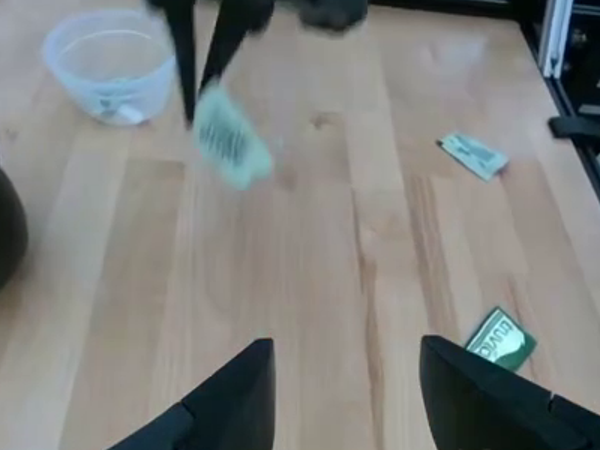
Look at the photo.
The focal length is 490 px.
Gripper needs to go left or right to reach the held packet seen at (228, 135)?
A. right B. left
B.
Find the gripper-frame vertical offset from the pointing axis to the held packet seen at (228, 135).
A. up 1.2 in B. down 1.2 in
A.
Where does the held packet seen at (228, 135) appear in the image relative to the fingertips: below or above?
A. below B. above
B.
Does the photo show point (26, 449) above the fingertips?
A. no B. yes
A.
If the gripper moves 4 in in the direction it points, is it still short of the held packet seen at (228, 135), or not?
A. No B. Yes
B.
